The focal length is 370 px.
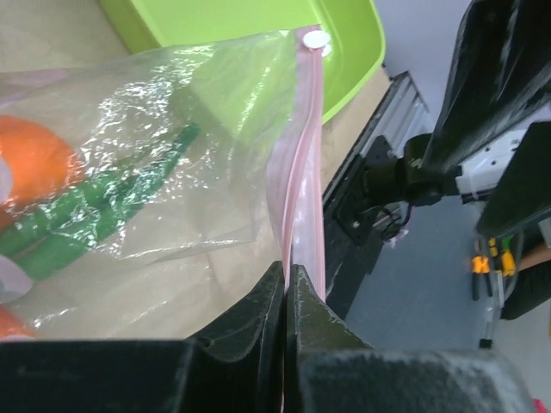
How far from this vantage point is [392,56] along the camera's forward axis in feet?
2.33

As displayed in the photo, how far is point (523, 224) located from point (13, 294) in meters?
0.30

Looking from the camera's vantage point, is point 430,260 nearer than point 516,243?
Yes

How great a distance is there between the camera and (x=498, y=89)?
13.4 cm

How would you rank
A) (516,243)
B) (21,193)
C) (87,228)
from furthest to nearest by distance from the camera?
1. (516,243)
2. (87,228)
3. (21,193)

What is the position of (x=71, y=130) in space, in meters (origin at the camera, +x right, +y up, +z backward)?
(-0.154, 0.058, -0.295)

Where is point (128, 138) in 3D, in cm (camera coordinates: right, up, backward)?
(-12.1, 5.7, -32.0)

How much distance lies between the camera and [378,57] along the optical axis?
50.4cm

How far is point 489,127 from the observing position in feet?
0.45

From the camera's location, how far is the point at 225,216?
370 millimetres

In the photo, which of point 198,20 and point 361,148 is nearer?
point 198,20

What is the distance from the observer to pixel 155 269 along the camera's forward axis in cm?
33.0

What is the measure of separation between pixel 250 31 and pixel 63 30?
210mm

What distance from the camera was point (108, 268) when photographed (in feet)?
0.99

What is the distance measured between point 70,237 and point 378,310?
41.8cm

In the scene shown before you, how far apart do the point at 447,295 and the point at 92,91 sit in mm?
661

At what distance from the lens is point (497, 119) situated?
0.441 ft

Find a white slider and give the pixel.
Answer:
(314, 39)
